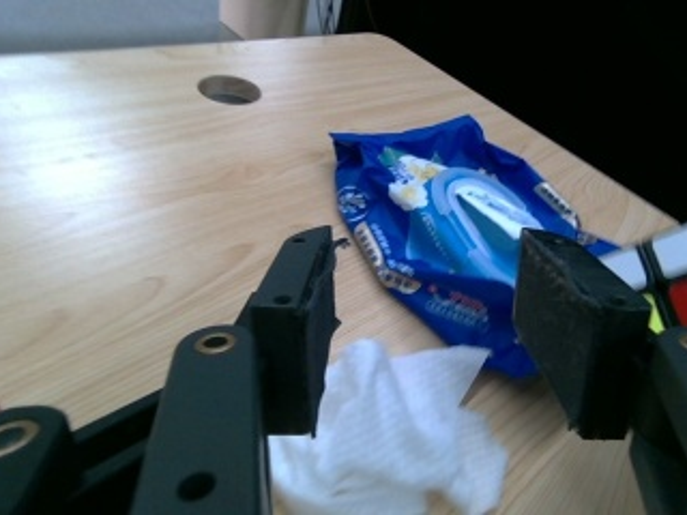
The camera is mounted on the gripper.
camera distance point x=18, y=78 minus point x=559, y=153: -9 centimetres
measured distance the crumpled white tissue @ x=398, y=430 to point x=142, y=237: 17 centimetres
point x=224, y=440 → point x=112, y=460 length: 2 centimetres
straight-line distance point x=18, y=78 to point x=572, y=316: 39 centimetres
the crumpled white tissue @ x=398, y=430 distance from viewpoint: 17 centimetres
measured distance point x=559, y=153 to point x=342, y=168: 23 centimetres
